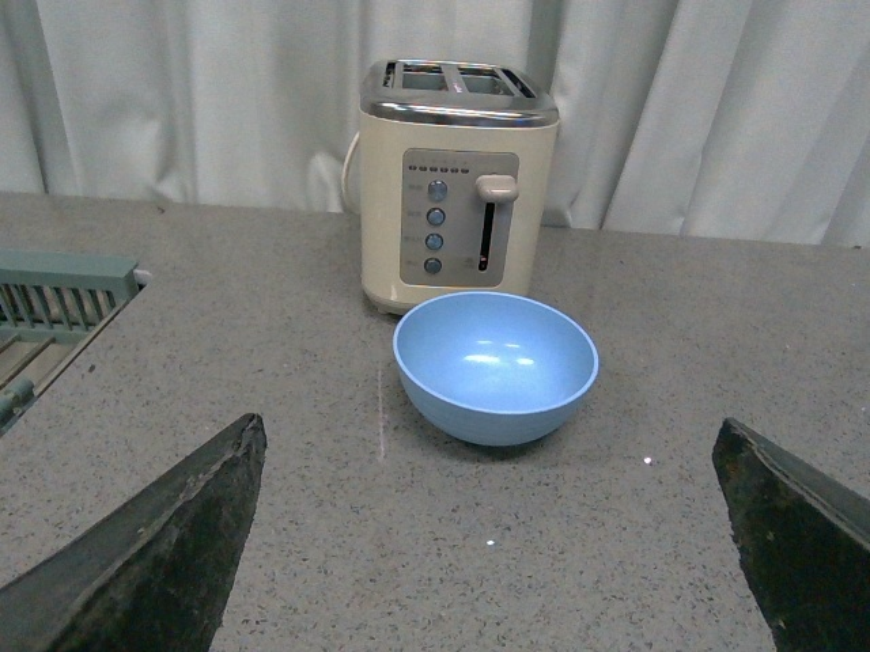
jaws left of the blue bowl @ (x=496, y=367)? (Y/N)
Y
Ignoring left and right, is the blue bowl @ (x=496, y=367) up or down from the toaster in the picture?
Down
Can you tell me whether moving the gripper 20 inches forward would leave its fingertips short of the blue bowl @ (x=496, y=367)? (Y/N)
N
